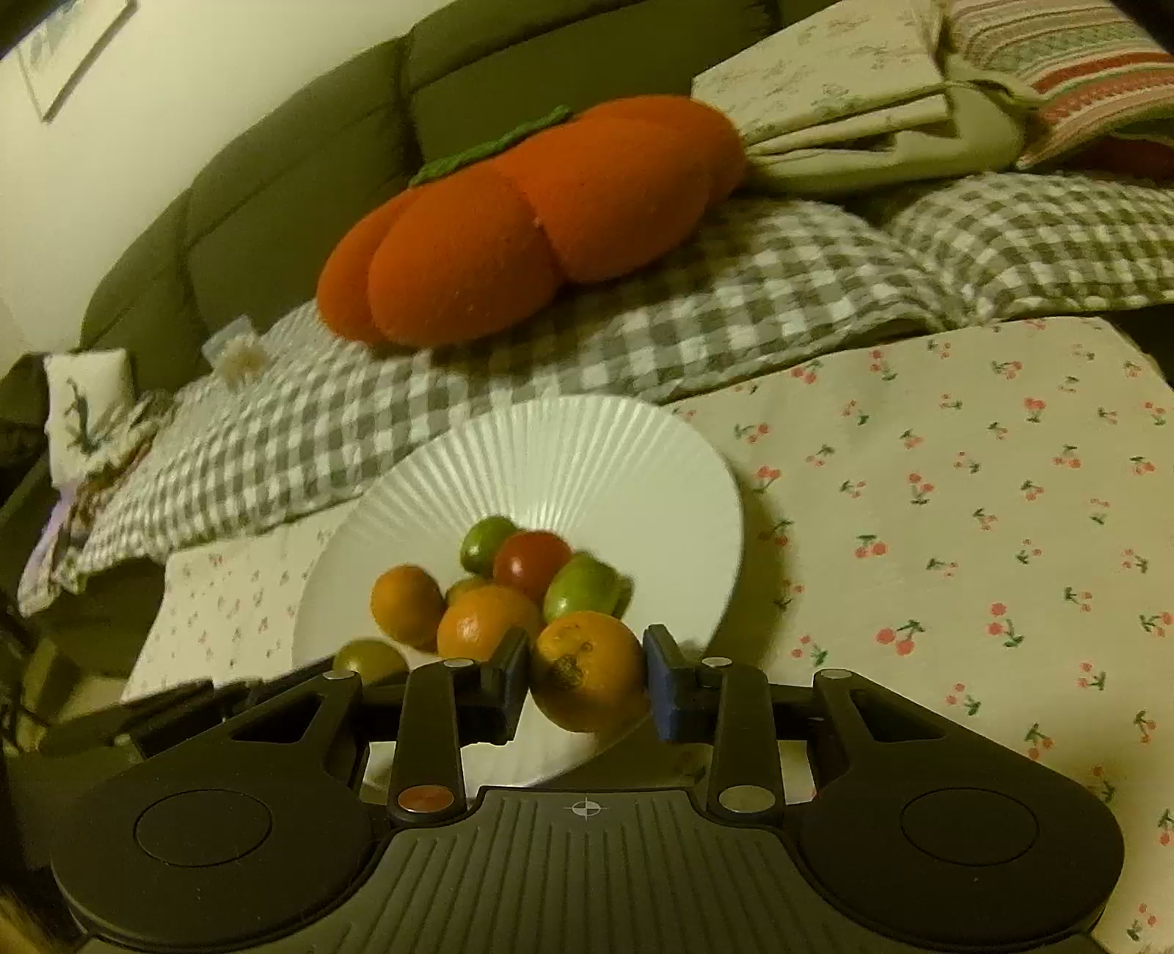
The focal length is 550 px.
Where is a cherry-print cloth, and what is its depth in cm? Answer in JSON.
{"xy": [960, 505], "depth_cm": 20.0}
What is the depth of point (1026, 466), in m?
0.193
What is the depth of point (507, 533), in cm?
25.9
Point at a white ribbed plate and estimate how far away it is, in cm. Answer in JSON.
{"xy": [621, 478], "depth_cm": 25.7}
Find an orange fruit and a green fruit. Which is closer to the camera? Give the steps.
Orange fruit: pixel (585, 660), depth: about 12.2 cm
Green fruit: pixel (585, 584), depth: about 20.6 cm
Compare the depths: 12.2 < 20.6
Answer: orange fruit
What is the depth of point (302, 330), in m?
0.674
